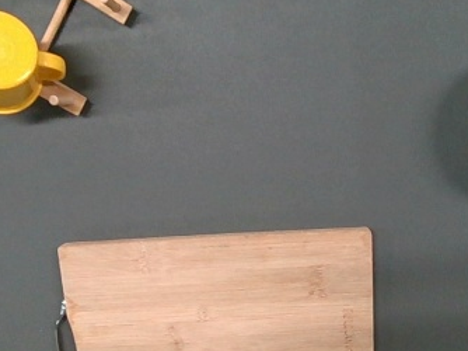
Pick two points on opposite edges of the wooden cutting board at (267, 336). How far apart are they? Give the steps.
Actual size ≈ 32.6 cm
Edges: (77, 346), (372, 332)
Size in pixels = √((372 - 77)² + (346 - 332)²) = 295 px
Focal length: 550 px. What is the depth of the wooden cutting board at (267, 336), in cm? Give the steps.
Depth = focal length × actual size / size in pixels = 550 × 32.6 / 295 = 60.8 cm
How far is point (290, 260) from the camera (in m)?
0.570
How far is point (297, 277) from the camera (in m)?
0.573
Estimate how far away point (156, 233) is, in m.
0.582
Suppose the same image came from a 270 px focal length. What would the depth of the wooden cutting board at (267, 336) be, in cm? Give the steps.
Depth = focal length × actual size / size in pixels = 270 × 32.6 / 295 = 29.8 cm
